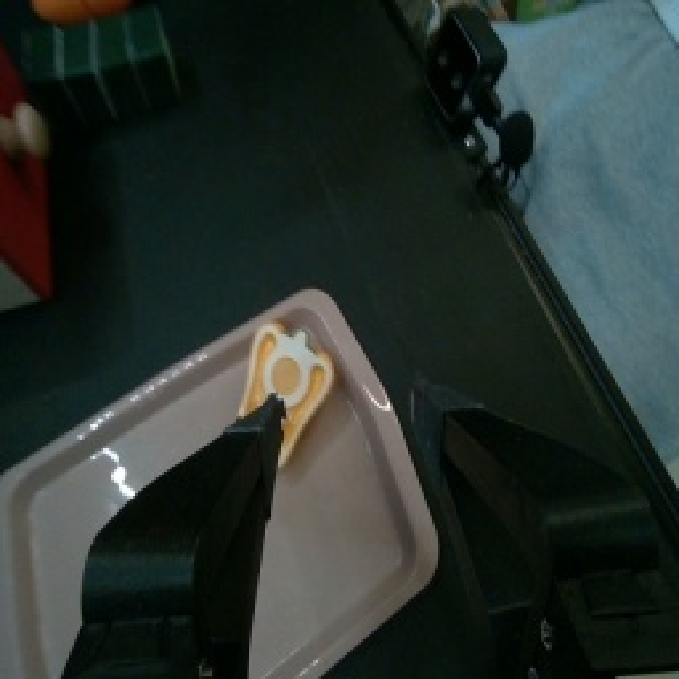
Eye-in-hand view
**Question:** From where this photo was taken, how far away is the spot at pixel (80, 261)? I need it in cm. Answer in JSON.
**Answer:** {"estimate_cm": 27.6}

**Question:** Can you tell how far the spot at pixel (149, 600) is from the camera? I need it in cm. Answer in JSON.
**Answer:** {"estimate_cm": 6.8}

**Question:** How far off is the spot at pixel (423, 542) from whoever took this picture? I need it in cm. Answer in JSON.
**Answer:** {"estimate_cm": 22.5}

